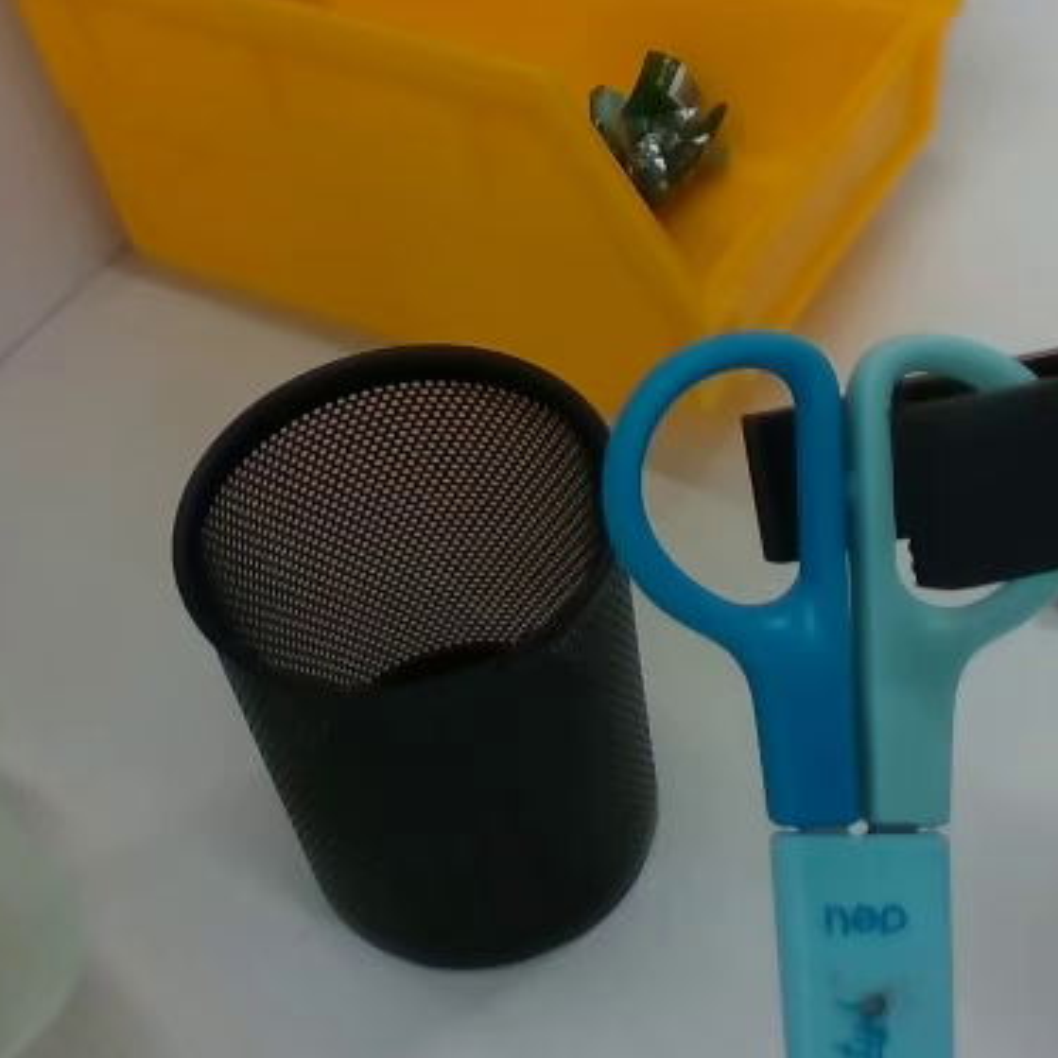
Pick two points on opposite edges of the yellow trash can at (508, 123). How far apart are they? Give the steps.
True size ≈ 22.9 cm
Edge pixels: (80, 123), (928, 123)
Apparent size = 928 − 80 = 848 px
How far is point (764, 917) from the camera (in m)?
0.355
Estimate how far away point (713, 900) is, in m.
0.359
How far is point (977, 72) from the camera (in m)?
0.521
